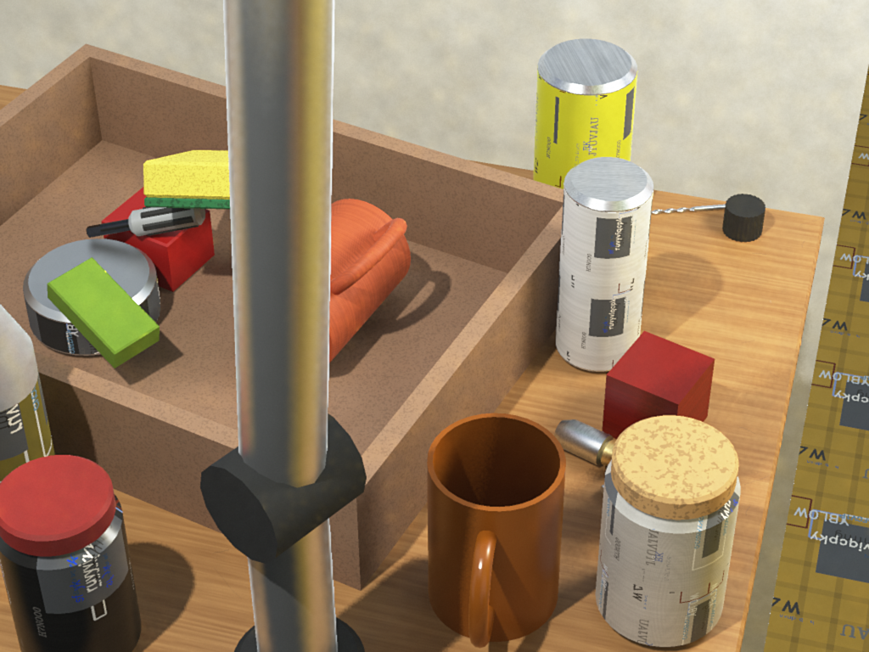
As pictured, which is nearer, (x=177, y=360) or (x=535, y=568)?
(x=535, y=568)

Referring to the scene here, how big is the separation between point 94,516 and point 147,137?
1.562ft

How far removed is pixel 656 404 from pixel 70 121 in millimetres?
494

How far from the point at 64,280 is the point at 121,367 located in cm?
6.7

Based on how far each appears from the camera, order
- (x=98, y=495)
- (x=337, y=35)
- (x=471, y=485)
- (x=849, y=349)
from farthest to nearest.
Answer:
(x=849, y=349)
(x=337, y=35)
(x=471, y=485)
(x=98, y=495)

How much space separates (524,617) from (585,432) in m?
0.145

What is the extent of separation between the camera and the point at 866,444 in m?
2.292

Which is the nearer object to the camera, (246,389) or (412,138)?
(246,389)

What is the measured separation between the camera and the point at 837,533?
7.133ft

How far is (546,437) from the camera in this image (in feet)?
3.092

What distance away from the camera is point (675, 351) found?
107.3 cm

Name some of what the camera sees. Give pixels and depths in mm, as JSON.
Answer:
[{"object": "jar", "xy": [67, 559], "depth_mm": 885}, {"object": "can", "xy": [582, 107], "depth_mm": 1165}]

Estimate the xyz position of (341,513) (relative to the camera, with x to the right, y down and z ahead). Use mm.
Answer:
(-50, 100, 959)

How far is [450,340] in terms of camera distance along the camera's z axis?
114.9 centimetres

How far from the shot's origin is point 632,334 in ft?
3.662

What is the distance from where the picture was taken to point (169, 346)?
114.6 cm

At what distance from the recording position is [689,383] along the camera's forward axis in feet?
3.449

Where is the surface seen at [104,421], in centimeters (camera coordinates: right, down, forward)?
(-18.8, 5.4, 101.7)
